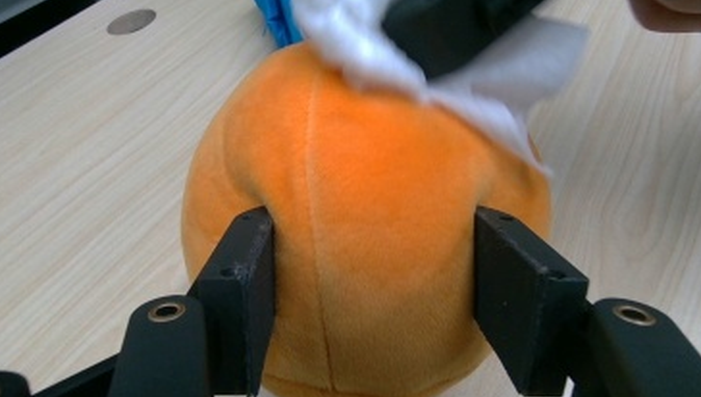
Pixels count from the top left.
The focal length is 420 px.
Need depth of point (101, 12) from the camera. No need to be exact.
around 43 centimetres
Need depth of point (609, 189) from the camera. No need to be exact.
around 21 centimetres
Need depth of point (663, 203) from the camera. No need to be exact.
around 20 centimetres
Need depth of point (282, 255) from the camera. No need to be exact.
around 9 centimetres
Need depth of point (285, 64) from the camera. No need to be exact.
around 10 centimetres
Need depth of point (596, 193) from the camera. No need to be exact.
around 21 centimetres
